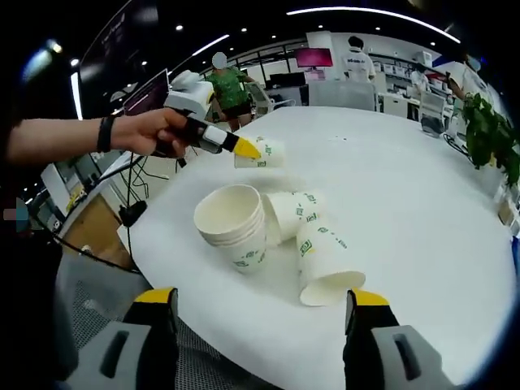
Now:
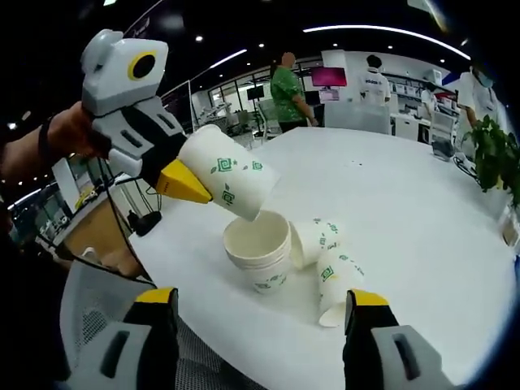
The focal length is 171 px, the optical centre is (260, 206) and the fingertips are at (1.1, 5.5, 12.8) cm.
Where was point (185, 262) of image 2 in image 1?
[168, 245]
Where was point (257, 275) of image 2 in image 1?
[232, 252]
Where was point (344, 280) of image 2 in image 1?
[324, 254]
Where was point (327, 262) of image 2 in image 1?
[305, 235]
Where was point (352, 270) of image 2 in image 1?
[332, 243]
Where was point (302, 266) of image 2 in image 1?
[280, 241]
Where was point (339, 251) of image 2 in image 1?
[318, 223]
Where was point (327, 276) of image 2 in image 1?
[306, 250]
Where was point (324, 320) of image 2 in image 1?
[306, 298]
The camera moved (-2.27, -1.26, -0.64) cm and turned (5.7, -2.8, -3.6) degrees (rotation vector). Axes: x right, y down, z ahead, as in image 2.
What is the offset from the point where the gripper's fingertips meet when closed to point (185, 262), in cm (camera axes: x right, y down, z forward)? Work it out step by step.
In image 1: (168, 245)
Lens distortion: too large to triangulate
Estimated depth ≈ 29.7 cm
Right of the camera ≈ -14.6 cm
Down from the camera ≈ 10.9 cm
Offset = (right, down, depth) − fingertips = (-14.6, 10.9, 29.7) − (1.1, 5.5, 12.8) = (-15.7, 5.4, 16.9) cm
Between the fingers? no
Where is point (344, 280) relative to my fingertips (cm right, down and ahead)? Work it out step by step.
In image 1: (324, 254)
Lens distortion: too large to triangulate
Estimated depth ≈ 15.0 cm
Right of the camera ≈ 8.7 cm
Down from the camera ≈ 7.7 cm
Offset = (right, down, depth) − fingertips = (8.7, 7.7, 15.0) − (1.1, 5.5, 12.8) = (7.6, 2.2, 2.2) cm
Between the fingers? no
